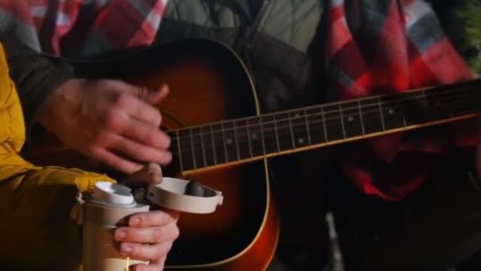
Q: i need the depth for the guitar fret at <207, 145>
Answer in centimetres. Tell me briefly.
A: Close to 118.4 cm.
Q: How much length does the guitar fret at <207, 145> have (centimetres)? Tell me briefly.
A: Around 5.5 cm long.
